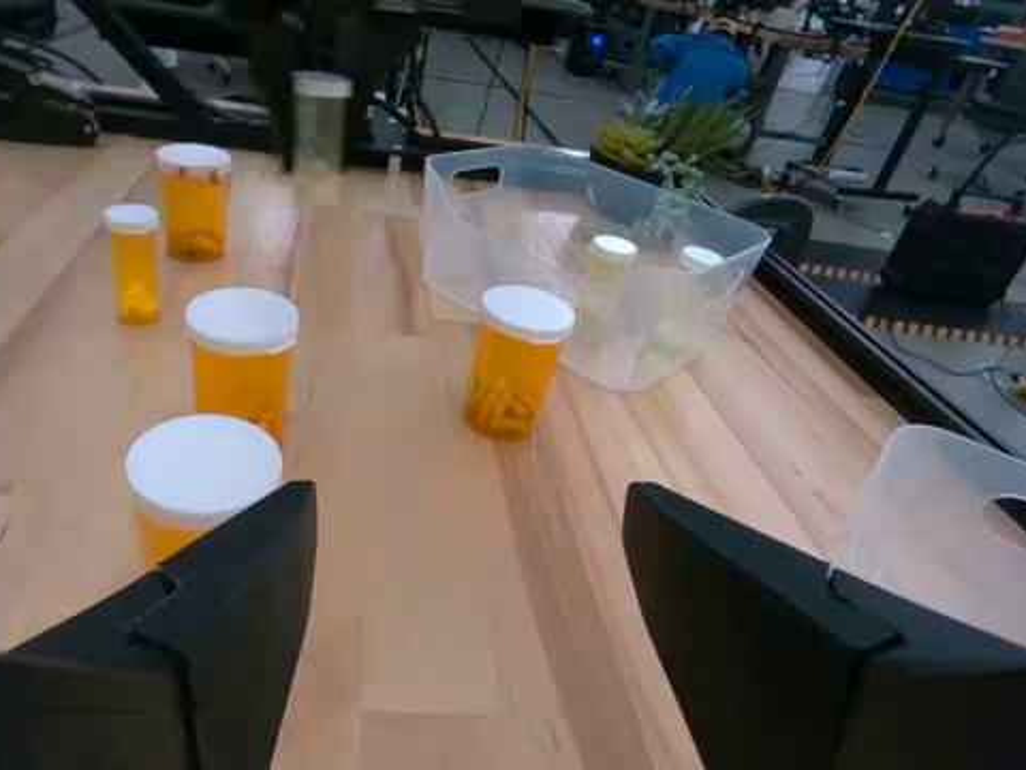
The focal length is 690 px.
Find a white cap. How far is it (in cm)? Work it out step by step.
Position in the image: (240, 317)
Opposite edges: (187, 320), (298, 320)
Apparent size = 298 - 187 = 111 px
Real size: about 4.5 cm
Distance = focal length * real size / apparent size = 690 * 4.5 / 111 = 28.0 cm
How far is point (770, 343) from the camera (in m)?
0.48
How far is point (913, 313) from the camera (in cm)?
241.7
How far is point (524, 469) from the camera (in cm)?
34.0
